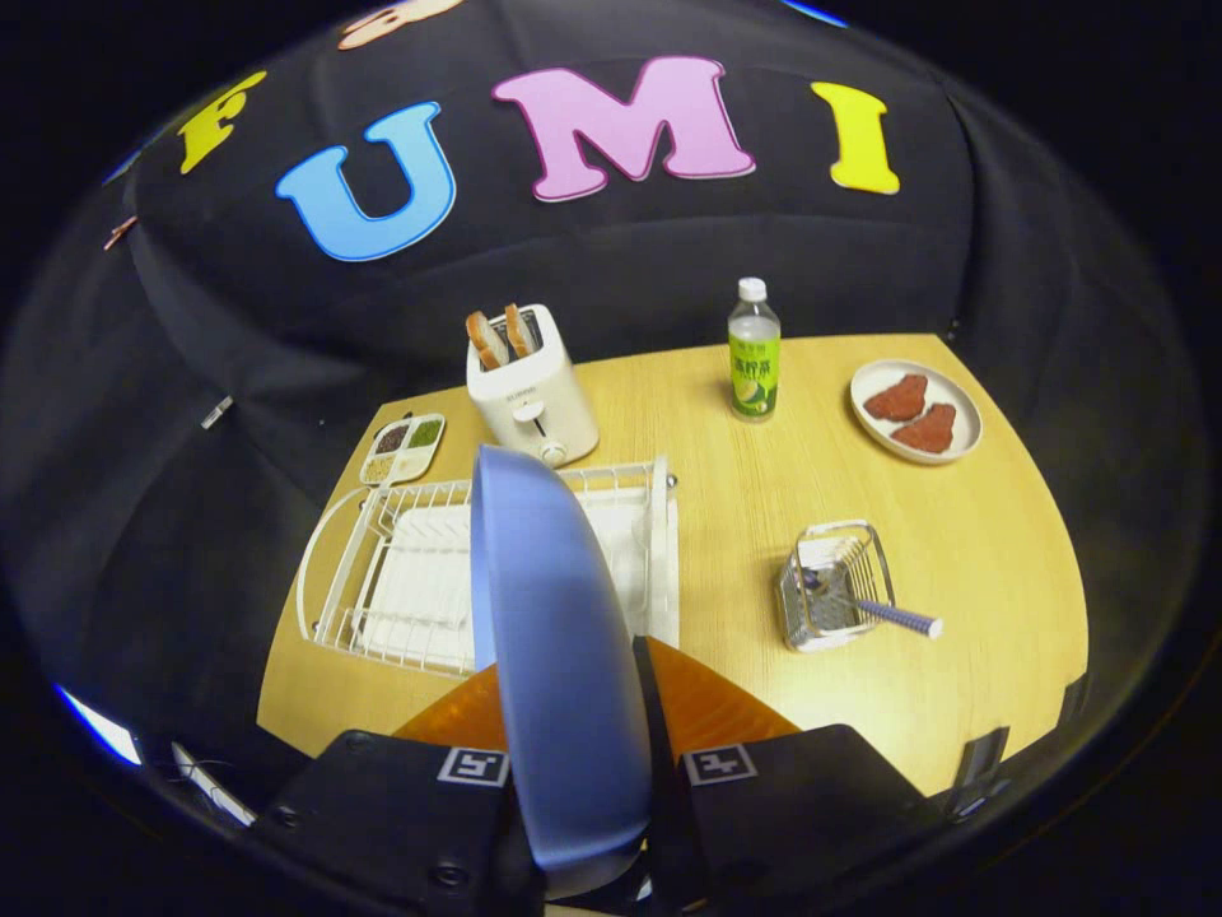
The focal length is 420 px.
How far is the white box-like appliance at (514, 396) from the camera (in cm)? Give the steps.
True size ~ 12.0 cm
Opposite edges: (480, 411), (573, 372)
Size in the image = sqrt((573 - 480)**2 + (411 - 372)**2) = 101 px
Depth = focal length * true size / size in the image = 420 * 12.0 / 101 = 49.9 cm
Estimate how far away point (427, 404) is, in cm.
76.5
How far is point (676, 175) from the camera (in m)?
0.473
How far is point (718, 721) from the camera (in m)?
0.083
